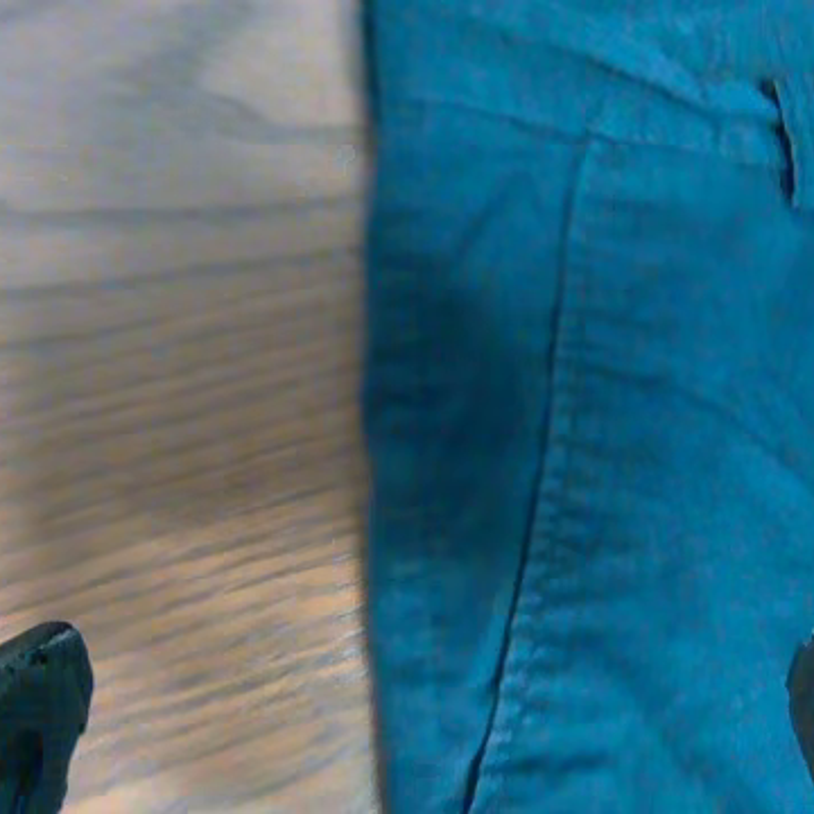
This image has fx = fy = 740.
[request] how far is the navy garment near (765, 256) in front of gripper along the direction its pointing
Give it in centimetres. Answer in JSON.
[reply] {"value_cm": 12.5}
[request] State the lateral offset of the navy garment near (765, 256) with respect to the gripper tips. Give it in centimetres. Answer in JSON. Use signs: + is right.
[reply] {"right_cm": 8.6}
